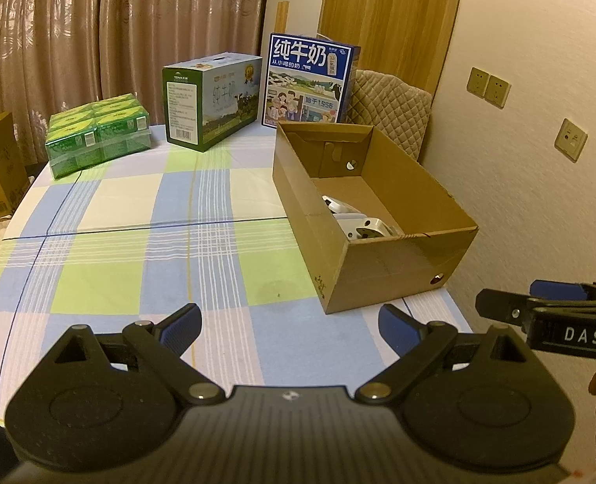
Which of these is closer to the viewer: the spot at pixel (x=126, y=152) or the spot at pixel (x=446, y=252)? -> spot at pixel (x=446, y=252)
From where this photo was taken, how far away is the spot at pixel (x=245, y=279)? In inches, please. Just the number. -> 16.1
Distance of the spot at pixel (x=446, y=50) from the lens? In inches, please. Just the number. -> 31.4
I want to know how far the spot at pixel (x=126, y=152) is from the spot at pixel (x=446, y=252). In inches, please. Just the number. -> 27.6
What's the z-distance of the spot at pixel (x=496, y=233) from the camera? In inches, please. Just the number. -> 30.8
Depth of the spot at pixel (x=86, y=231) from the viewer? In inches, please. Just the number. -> 16.5
